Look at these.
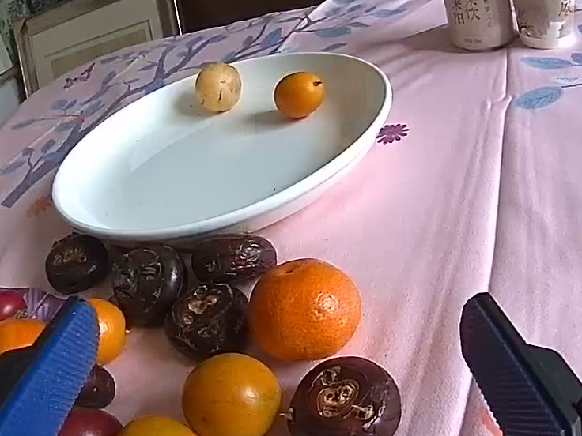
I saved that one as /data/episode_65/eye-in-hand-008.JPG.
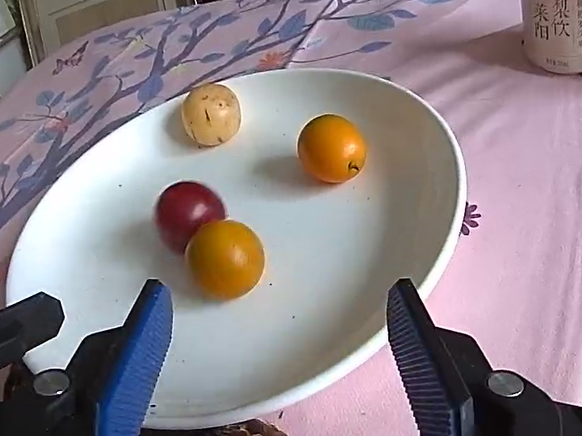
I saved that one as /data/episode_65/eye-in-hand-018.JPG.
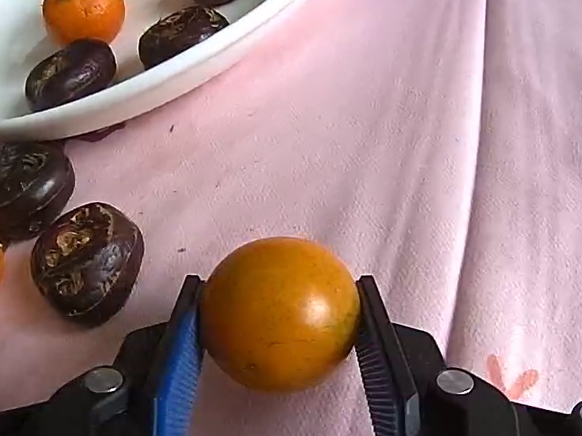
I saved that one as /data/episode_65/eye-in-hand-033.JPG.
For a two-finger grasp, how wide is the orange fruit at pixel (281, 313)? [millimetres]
That'd be about 35 mm.
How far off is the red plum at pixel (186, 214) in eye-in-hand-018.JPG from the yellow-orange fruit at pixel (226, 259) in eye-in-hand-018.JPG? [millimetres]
Approximately 41 mm.
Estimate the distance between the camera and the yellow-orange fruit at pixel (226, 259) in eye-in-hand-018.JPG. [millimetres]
It's about 217 mm away.
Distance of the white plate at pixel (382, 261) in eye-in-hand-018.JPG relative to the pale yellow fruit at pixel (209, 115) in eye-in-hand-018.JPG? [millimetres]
About 159 mm, straight-line.
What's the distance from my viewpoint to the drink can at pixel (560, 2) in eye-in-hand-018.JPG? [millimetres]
About 270 mm from the camera.
